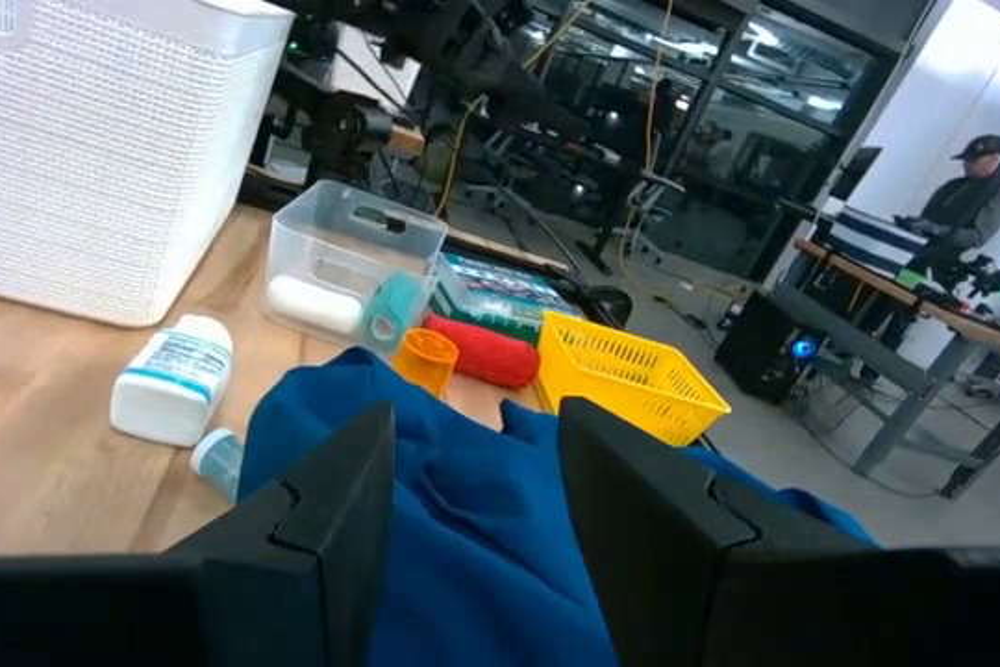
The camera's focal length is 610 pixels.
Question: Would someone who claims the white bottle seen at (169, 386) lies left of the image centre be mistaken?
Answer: no

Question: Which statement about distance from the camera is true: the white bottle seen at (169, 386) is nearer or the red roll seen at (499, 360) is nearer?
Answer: the white bottle is nearer

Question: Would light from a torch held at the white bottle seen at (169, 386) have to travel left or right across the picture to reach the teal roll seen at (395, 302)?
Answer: right

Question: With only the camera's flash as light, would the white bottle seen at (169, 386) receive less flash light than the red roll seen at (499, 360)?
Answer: no

